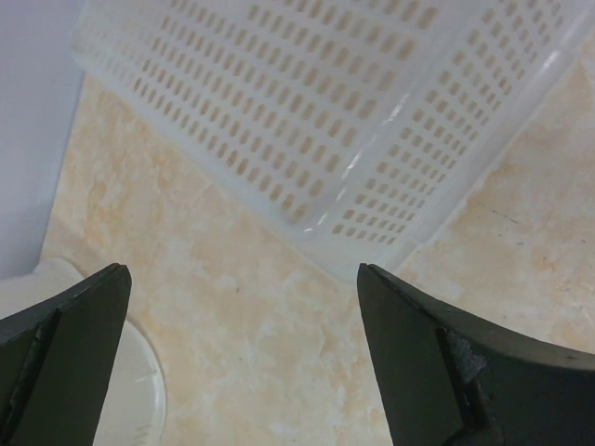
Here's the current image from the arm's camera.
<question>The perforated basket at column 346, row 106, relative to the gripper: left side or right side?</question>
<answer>right</answer>
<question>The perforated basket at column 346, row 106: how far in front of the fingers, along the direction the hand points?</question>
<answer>3.8 in</answer>
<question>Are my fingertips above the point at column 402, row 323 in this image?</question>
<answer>yes</answer>
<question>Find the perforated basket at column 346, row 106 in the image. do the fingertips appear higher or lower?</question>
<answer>lower</answer>
